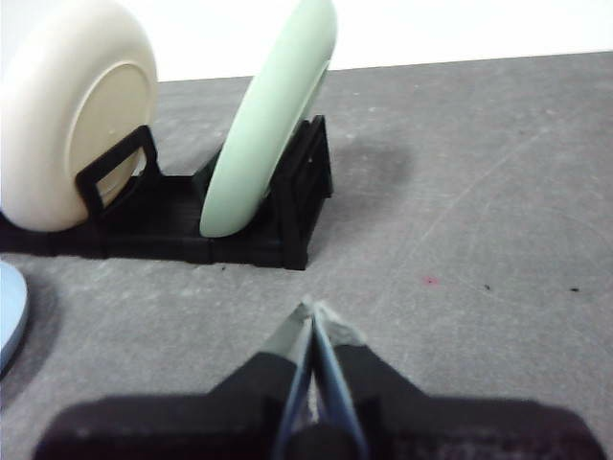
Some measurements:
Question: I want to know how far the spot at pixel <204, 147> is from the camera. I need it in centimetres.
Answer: 55.1

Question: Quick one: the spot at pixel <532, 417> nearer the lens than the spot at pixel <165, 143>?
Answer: Yes.

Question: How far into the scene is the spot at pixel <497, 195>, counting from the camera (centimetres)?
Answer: 37.7

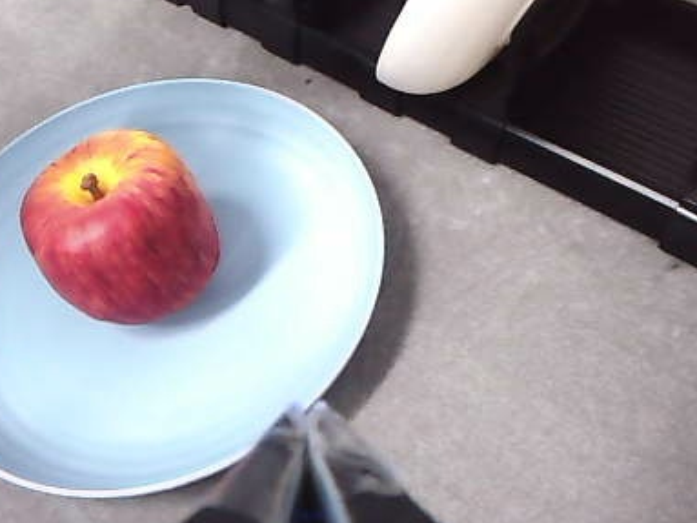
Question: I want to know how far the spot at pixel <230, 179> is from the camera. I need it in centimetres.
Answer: 37.9

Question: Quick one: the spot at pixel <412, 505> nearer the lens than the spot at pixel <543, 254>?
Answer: Yes.

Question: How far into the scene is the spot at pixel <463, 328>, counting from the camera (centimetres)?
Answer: 33.0

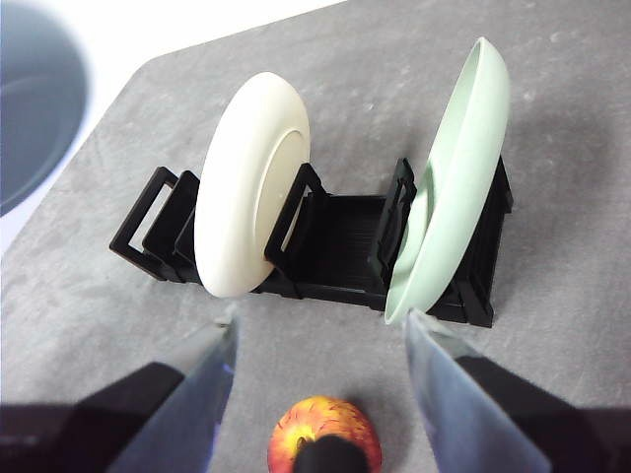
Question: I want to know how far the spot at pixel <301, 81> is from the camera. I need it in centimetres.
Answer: 65.6

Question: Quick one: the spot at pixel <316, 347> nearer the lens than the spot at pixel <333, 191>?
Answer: Yes.

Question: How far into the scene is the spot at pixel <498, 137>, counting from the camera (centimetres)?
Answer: 23.8

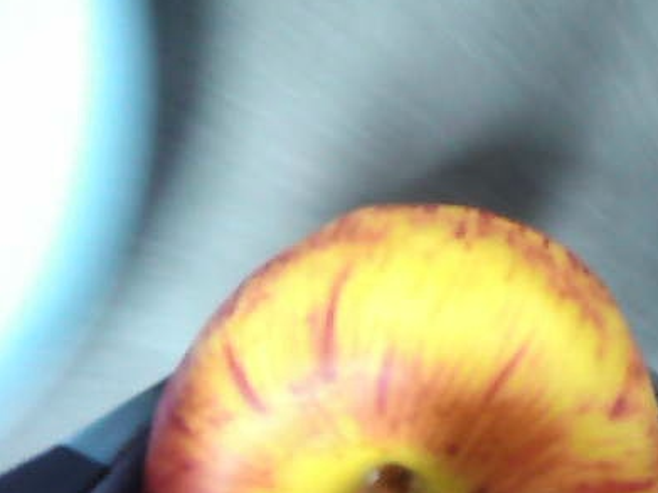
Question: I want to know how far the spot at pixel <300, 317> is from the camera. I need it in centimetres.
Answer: 8.7

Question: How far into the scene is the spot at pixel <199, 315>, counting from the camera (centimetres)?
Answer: 17.2

